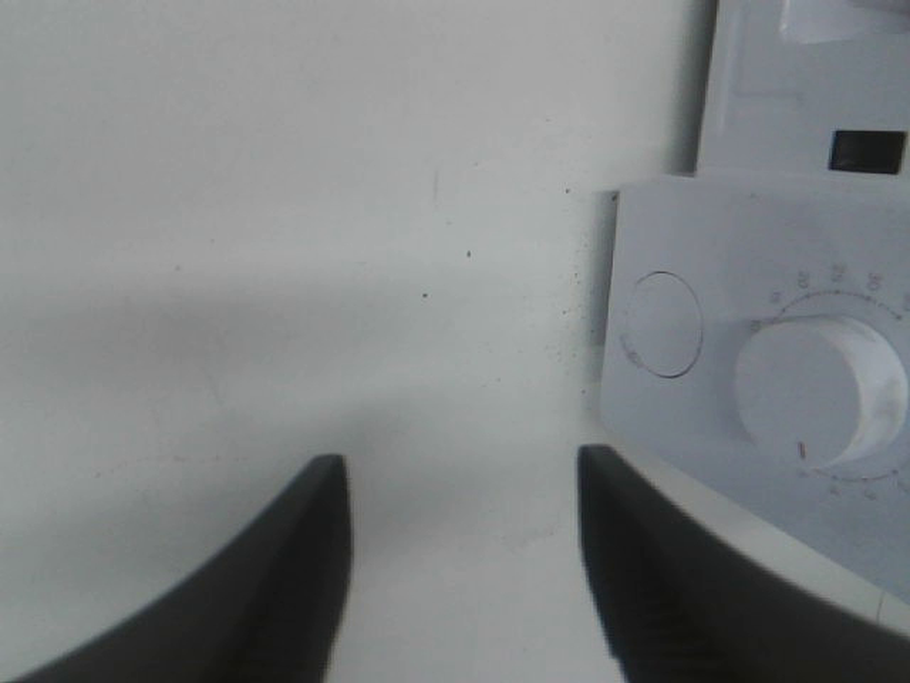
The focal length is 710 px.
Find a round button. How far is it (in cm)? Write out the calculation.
Location: (664, 322)
Opposite edges: (661, 272), (661, 376)
Span in pixels = 376 - 272 = 104 px
Physical span ≈ 3.4 cm
Depth = focal length · physical span / span in pixels = 710 · 3.4 / 104 = 23.2 cm
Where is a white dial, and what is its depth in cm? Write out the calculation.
Location: (823, 397)
Opposite edges: (804, 317), (838, 461)
Span in pixels = √((838 - 804)² + (461 - 317)²) = 148 px
Physical span ≈ 3.6 cm
Depth = focal length · physical span / span in pixels = 710 · 3.6 / 148 = 17.3 cm
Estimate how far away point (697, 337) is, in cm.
21.9
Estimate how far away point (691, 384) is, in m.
0.224
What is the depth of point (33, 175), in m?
0.186
